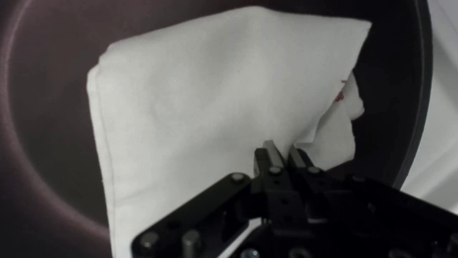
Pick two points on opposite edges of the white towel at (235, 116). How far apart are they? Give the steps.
Physical size ≈ 17.3 cm
Opposite edges: (98, 156), (342, 86)
Size in pixels = √((342 − 98)² + (156 − 86)²) = 254 px
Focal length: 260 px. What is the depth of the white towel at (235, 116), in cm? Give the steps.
Depth = focal length × physical size ÷ size in pixels = 260 × 17.3 ÷ 254 = 17.7 cm
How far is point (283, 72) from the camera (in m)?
0.170
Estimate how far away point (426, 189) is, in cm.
24.9
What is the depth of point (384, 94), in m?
0.168
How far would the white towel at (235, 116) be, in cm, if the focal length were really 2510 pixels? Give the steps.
Depth = focal length × physical size ÷ size in pixels = 2510 × 17.3 ÷ 254 = 171.0 cm
